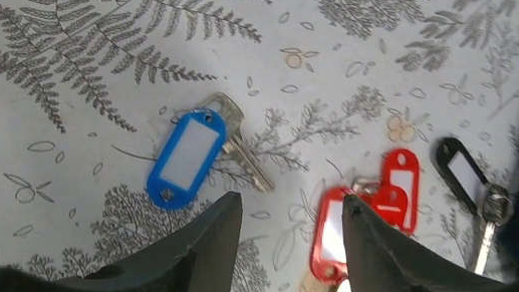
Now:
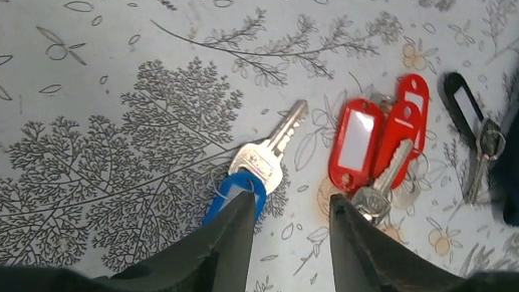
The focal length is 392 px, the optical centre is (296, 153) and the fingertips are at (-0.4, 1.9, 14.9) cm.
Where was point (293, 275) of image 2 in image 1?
out of view
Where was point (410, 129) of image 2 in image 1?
[396, 213]
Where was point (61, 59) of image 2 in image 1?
[30, 201]
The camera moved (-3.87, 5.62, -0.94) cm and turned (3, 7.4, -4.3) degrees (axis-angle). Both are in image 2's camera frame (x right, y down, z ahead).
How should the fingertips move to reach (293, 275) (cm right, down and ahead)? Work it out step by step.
Same point in image 1: out of view, so can't triangulate
Depth ≈ 18.9 cm
Right of the camera = (x − centre x) × depth / focal length = (293 − 296) × 18.9 / 392 = -0.1 cm
Down from the camera = (y − centre y) × depth / focal length = (275 − 153) × 18.9 / 392 = 5.9 cm
Offset = (right, down, depth) − fingertips = (-0.1, 5.9, 18.9) − (-0.4, 1.9, 14.9) = (0.3, 4.0, 4.0) cm
Would closing now pinch that exact spot? no
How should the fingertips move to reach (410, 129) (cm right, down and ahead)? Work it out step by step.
Same point in image 1: (396, 213)
Lens distortion: small
Without the rotation = (396, 213) rotated by (-3, -7.4, 4.3) degrees = (339, 238)
Shift in y = 238 − 129 = 109 px
Pixels from centre = 238 − 153 = 85 px
Depth = (focal length × move down − pixels from centre × move ahead) / shift = (392 × 5.62 − 85 × (-0.94)) / 109 = (2203.04 − (-79.9)) / 109 = 2282.94 / 109 = 20.9 cm
Right of the camera = (x − centre x) × depth / focal length = (410 − 296) × 20.9 / 392 = 6.1 cm
Down from the camera = (y − centre y) × depth / focal length = (129 − 153) × 20.9 / 392 = -1.3 cm
Offset = (right, down, depth) − fingertips = (6.1, -1.3, 20.9) − (-0.4, 1.9, 14.9) = (6.5, -3.2, 6.0) cm
Would closing now pinch that exact spot? no
